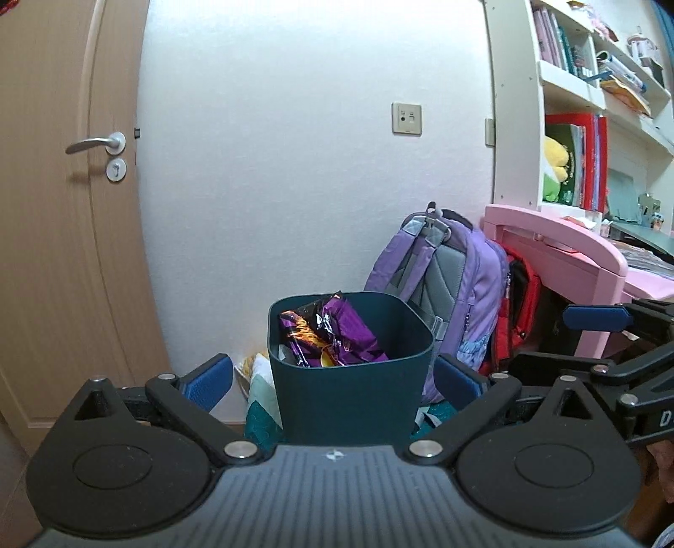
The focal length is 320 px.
> Tell me if point (179, 316) is farther away than the bin located at (350, 380).
a) No b) Yes
b
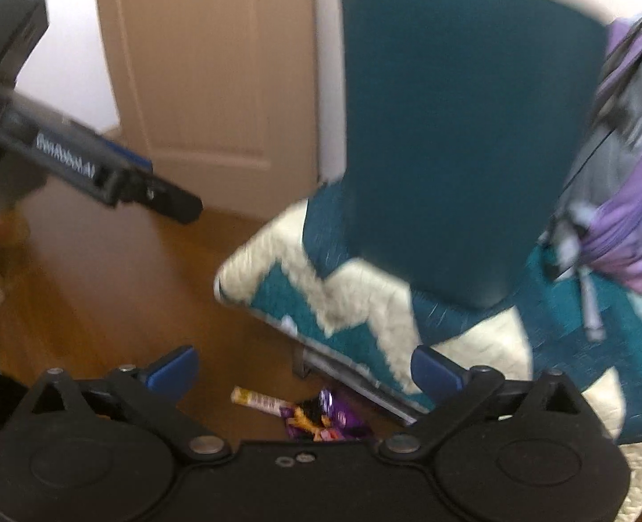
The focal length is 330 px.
> Tell me if point (51, 382) is farther away than the dark teal bin located at (461, 124).
a) No b) Yes
a
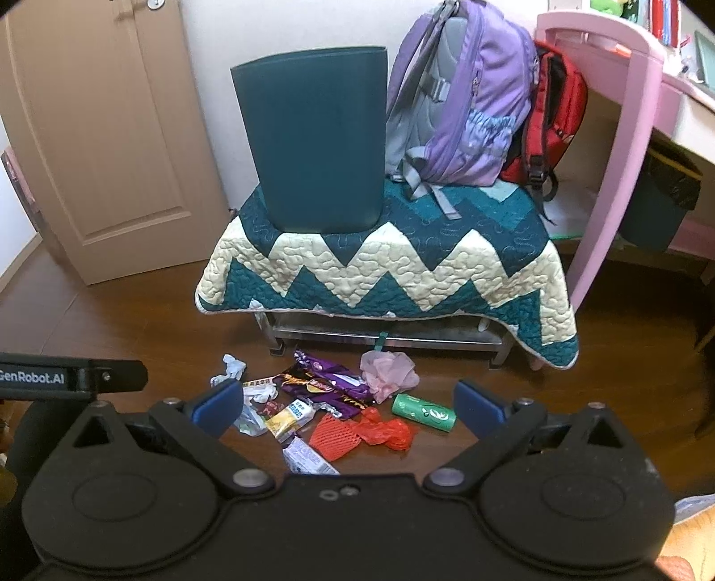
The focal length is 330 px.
> Tell me if the pink desk leg located at (612, 178) is farther away than point (477, 117).
a) Yes b) No
b
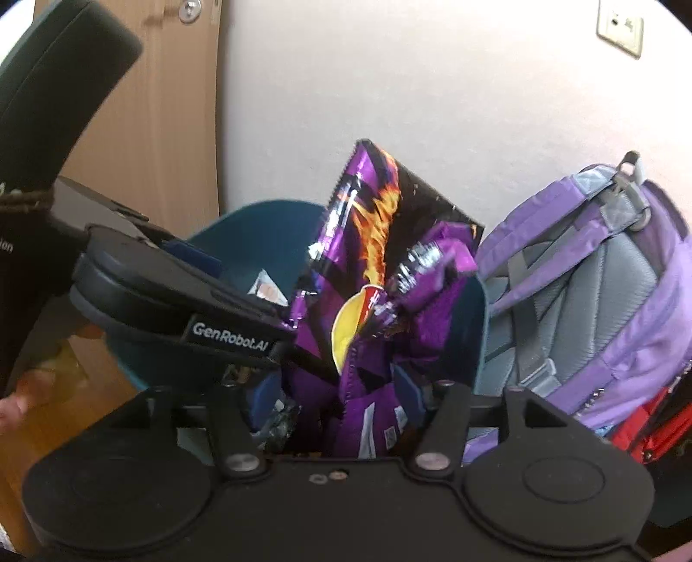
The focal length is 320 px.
> Tell me if point (305, 101) is farther away than point (603, 346).
a) Yes b) No
a
